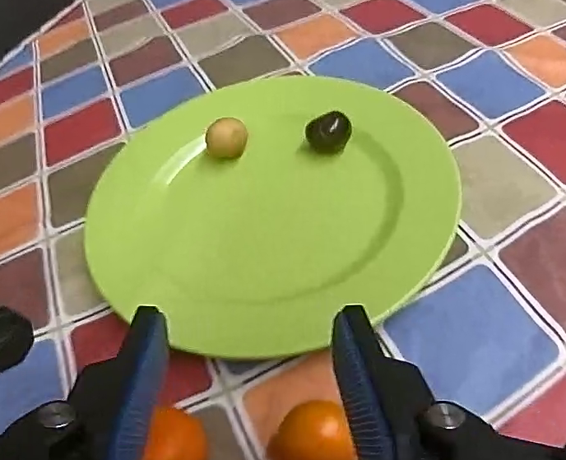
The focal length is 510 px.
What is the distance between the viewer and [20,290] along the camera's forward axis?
11.34 inches

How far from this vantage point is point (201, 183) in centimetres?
32.3

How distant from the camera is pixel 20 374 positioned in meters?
0.248

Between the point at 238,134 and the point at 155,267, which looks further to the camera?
the point at 238,134

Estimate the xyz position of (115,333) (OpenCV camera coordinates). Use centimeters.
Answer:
(-8.9, 5.7, 26.0)

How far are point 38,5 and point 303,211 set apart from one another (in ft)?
3.232

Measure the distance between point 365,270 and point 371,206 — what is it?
0.167 ft

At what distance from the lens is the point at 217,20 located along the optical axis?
19.59 inches

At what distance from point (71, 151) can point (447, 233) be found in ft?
0.956

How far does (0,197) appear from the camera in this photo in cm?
35.3

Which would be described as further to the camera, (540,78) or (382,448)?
(540,78)

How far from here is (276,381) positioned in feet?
0.761

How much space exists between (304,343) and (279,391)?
0.028m

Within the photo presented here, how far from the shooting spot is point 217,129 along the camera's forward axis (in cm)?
32.3

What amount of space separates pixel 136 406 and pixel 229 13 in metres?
0.487

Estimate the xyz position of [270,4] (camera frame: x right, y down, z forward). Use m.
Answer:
(-0.011, -0.240, 0.505)

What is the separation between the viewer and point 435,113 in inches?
13.56

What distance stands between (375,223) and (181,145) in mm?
145

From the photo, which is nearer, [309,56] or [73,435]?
[73,435]

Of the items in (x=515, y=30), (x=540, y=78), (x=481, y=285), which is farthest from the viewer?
(x=515, y=30)

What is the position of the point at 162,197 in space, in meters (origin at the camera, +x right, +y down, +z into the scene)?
(-0.076, -0.020, 0.316)

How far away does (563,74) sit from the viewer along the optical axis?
1.170ft

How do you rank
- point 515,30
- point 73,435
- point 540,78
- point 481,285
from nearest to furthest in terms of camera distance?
point 73,435 < point 481,285 < point 540,78 < point 515,30
